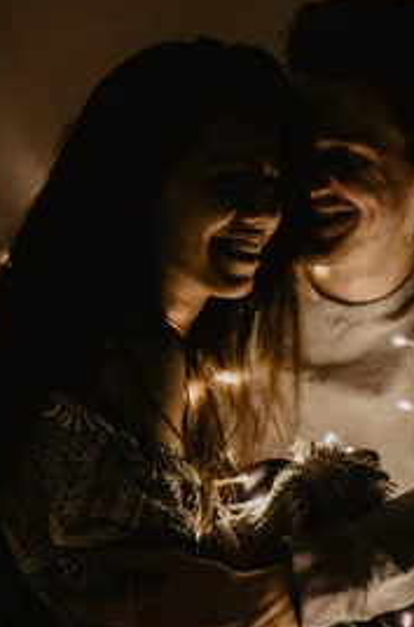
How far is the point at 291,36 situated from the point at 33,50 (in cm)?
77

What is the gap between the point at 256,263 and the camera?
1540mm

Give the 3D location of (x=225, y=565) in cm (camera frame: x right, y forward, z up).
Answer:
(2, 137, -30)

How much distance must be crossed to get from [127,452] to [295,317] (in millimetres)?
560

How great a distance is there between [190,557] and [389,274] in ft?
2.36

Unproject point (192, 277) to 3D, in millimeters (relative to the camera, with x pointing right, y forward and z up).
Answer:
(-18, 1516, 46)

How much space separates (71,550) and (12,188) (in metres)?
1.30

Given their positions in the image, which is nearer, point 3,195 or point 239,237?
point 239,237

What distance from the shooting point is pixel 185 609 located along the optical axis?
1.28 metres

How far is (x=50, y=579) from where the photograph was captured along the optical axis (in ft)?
4.37

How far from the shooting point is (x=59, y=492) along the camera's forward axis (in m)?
1.30

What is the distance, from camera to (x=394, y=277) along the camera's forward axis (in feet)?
6.11

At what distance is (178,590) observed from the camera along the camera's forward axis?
4.21ft

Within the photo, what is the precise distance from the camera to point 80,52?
243cm

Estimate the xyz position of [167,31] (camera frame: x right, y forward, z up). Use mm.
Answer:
(-80, 2416, 572)

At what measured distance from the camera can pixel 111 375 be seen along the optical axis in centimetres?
140

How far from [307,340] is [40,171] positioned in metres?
0.81

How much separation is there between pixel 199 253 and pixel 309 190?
292 mm

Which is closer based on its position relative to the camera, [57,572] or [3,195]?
[57,572]

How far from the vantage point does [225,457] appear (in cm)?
175
